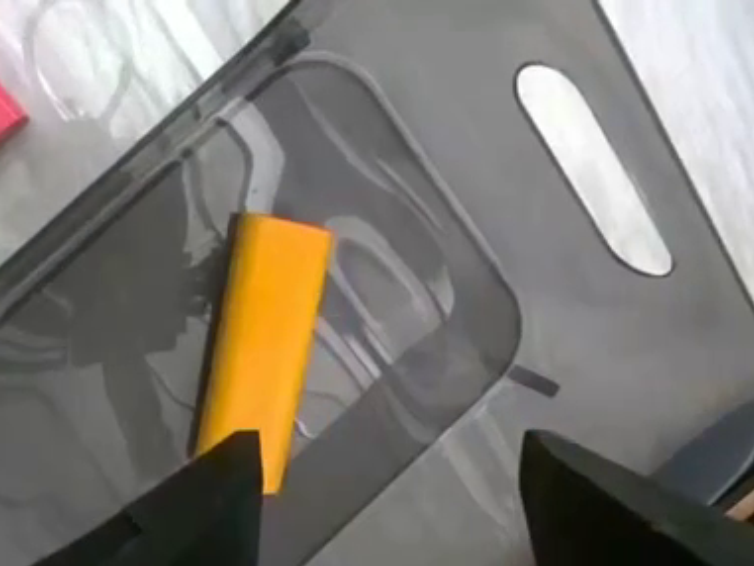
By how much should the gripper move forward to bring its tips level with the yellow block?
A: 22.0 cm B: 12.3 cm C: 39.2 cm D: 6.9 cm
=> D: 6.9 cm
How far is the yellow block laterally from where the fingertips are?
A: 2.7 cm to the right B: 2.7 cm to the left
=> B: 2.7 cm to the left
